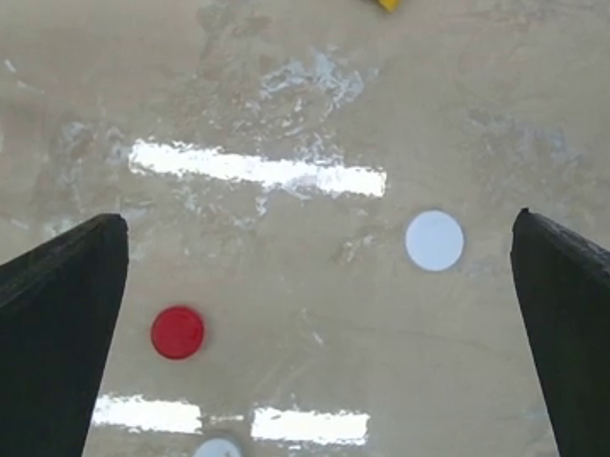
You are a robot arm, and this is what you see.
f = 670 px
Input: Is a rightward sweep from the image centre the one that risks meeting the red cap located at column 180, row 325?
Output: no
Input: Sliding the red cap located at column 180, row 325 straight sideways out of the frame, which way is the shorter trip, right or left?
Output: left
